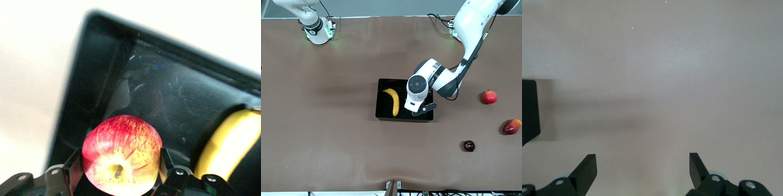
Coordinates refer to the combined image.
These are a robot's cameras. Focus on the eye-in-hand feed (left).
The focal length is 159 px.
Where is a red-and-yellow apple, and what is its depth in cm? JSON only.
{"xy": [121, 157], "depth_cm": 12.0}
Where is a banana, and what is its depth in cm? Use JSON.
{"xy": [228, 153], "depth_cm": 20.2}
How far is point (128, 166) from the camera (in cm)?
12.1
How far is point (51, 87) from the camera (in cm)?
27.6
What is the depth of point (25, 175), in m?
0.105
